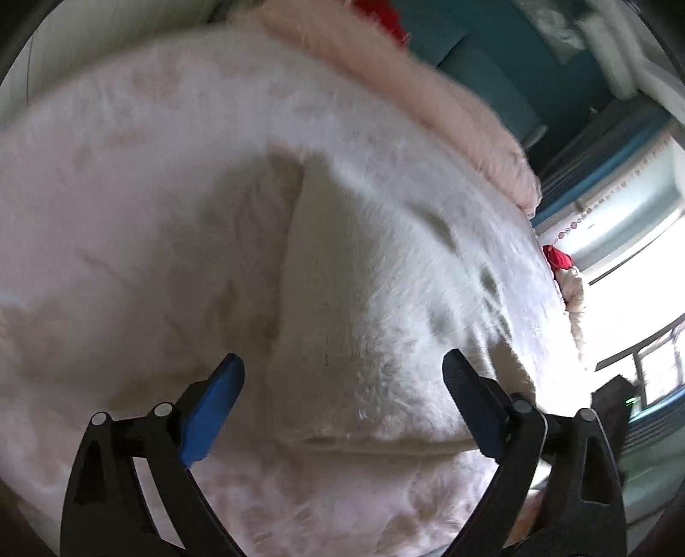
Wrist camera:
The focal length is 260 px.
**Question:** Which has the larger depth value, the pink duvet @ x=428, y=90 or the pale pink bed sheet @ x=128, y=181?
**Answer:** the pink duvet

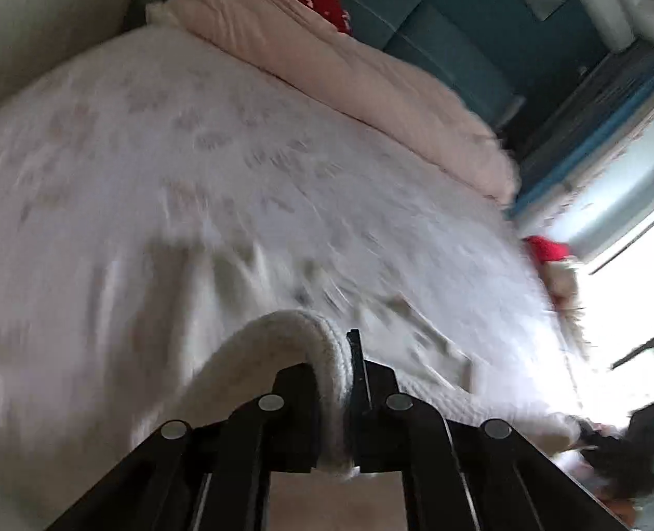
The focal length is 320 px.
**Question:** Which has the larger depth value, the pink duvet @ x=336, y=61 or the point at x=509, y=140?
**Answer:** the point at x=509, y=140

